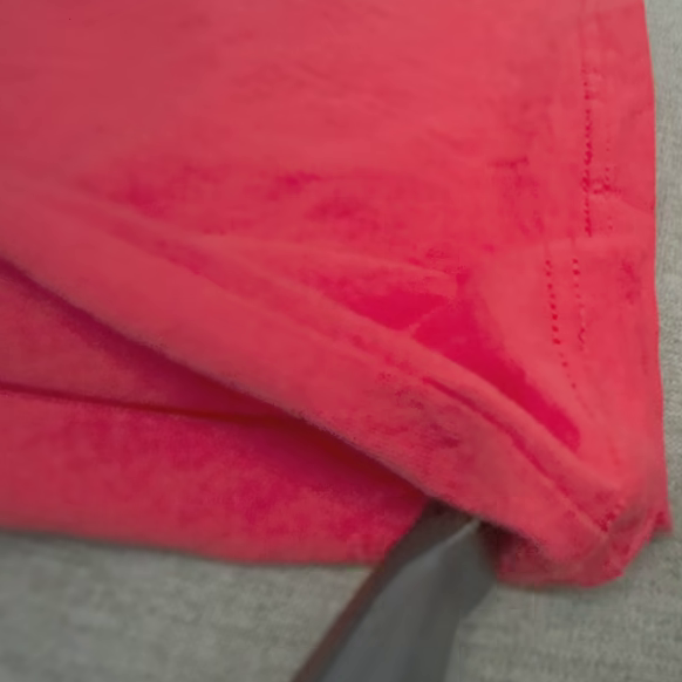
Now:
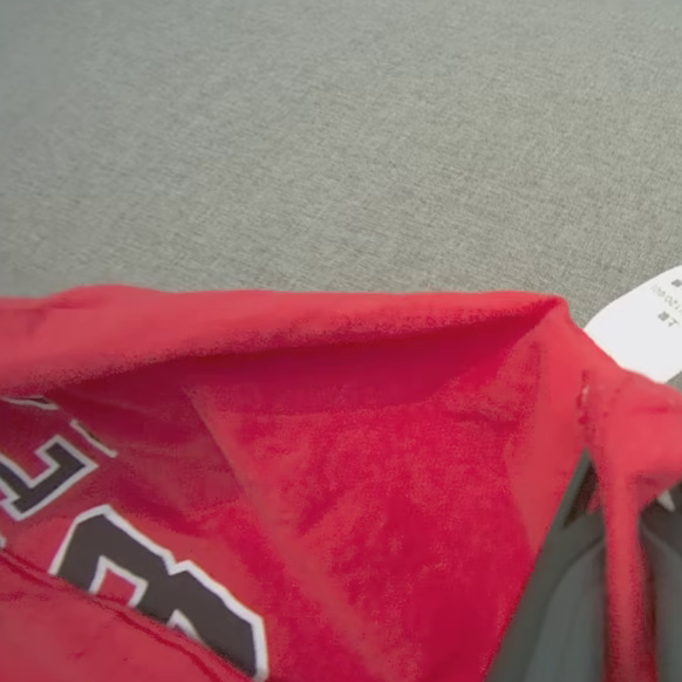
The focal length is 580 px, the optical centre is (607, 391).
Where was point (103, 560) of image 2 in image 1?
out of view
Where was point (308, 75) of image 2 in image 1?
out of view
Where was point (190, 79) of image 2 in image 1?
out of view
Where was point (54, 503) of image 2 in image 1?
out of view
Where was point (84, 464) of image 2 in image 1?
out of view
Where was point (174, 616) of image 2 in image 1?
out of view
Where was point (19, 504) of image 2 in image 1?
out of view
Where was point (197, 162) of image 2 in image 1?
out of view
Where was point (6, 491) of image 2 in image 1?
out of view
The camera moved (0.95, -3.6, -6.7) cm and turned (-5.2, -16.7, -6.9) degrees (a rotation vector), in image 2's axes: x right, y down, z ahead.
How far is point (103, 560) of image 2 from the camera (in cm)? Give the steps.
Match in image 1: out of view, so can't triangulate
Depth by eye ≈ 15.9 cm
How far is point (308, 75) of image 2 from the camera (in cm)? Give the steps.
Match in image 1: out of view, so can't triangulate
Depth by eye ≈ 25.9 cm
